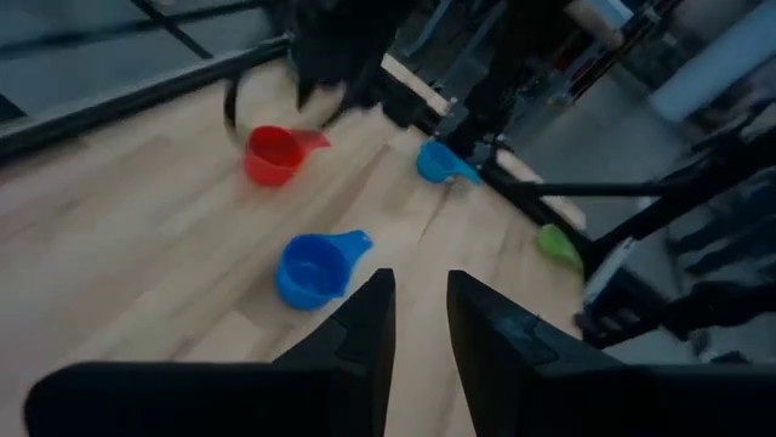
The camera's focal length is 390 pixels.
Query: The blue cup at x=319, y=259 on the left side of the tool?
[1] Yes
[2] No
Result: 1
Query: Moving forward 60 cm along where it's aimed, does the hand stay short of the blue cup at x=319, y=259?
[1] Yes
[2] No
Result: 2
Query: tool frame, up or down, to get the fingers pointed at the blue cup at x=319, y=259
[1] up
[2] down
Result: 2
